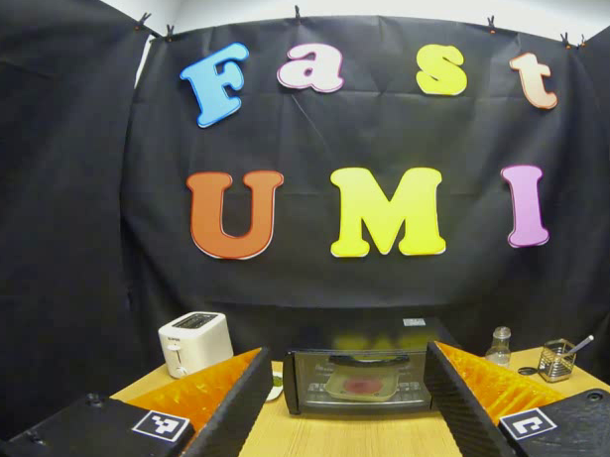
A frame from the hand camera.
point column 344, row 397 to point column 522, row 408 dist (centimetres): 55.9
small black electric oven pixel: column 355, row 382
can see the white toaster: yes
